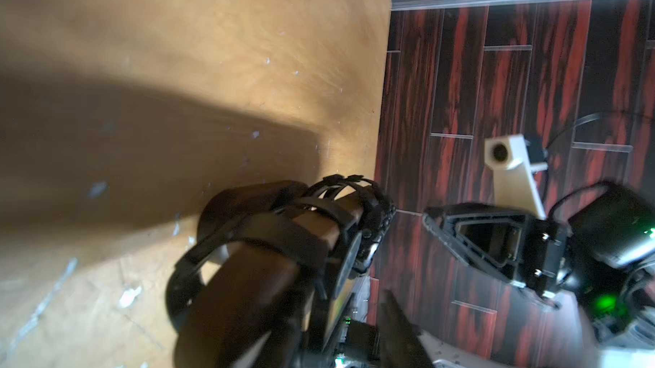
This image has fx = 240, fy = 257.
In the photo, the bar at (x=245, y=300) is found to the left of the gripper.
